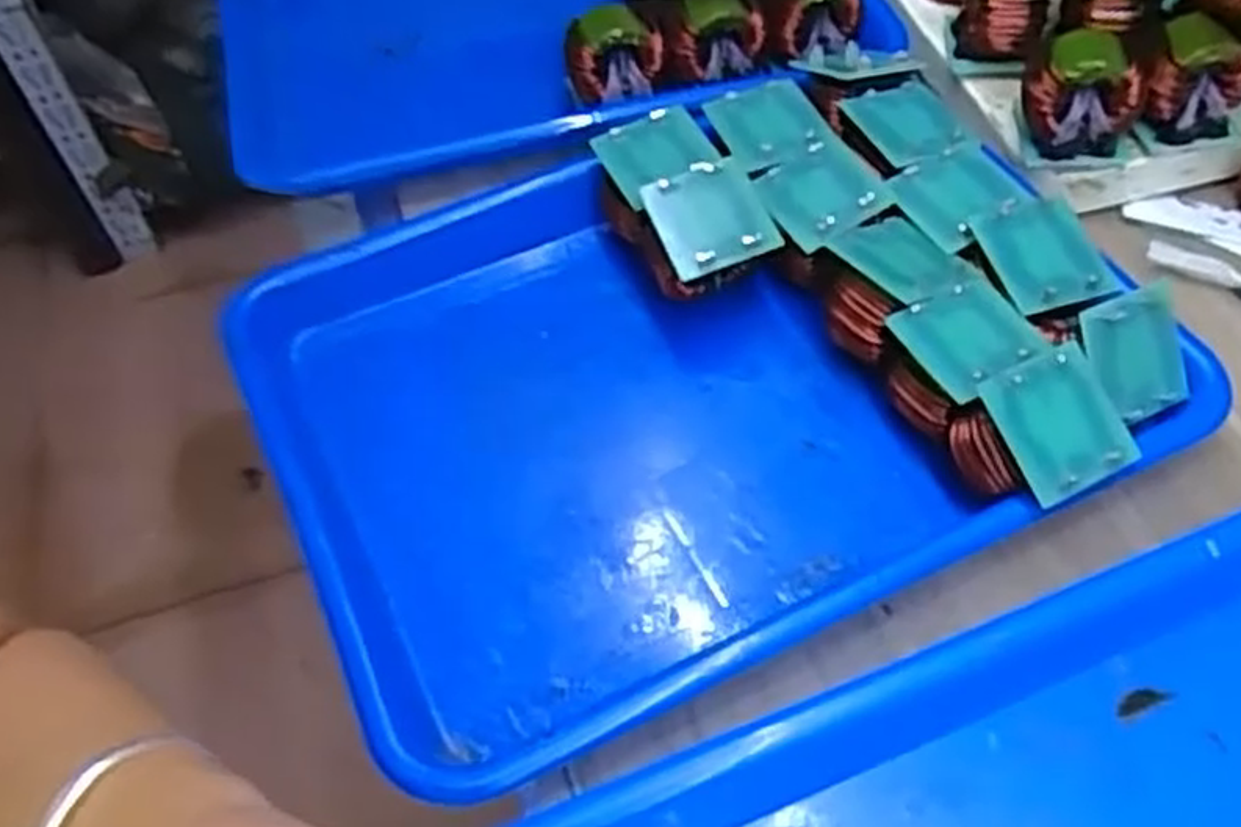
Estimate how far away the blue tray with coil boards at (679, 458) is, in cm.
42.6
